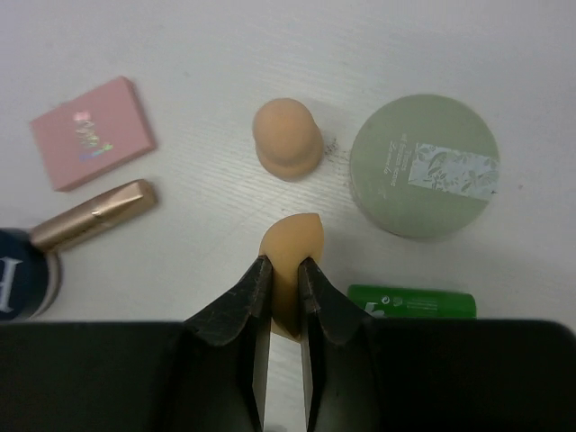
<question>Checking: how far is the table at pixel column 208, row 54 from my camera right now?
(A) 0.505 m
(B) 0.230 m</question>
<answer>B</answer>
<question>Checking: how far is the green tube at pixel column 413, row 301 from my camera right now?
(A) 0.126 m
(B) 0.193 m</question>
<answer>B</answer>
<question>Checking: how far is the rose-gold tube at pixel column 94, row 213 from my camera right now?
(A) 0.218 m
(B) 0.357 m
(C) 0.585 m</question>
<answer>A</answer>
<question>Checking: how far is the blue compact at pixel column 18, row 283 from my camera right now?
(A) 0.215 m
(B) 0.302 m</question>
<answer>A</answer>
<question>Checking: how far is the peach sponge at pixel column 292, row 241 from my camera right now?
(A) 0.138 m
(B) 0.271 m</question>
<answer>A</answer>
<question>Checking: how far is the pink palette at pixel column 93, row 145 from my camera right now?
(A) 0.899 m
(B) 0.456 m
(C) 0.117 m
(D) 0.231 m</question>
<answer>D</answer>
